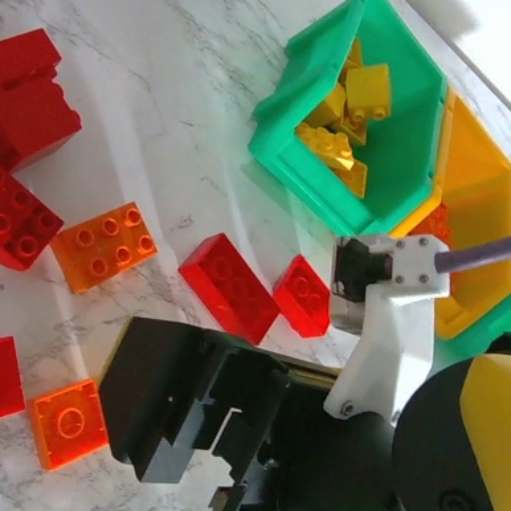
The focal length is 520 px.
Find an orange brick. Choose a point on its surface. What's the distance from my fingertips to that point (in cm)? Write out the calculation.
Where the fingertips would meet: pixel (196, 370), depth ~ 9.5 cm
Orange brick: pixel (111, 242), depth ~ 26.9 cm
Ahead = object depth - fingertip depth = 26.9 - 9.5 = 17.4 cm
Right of the fingertips ~ -4.2 cm
Down from the fingertips ~ -1.2 cm
Total distance = sqrt(ahead**2 + right**2 + down**2) = sqrt(17.4**2 + (-4.2)**2 + (-1.2)**2) = 17.9 cm
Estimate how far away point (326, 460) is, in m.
0.186
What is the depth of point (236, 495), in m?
0.184
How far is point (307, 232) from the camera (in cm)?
39.7
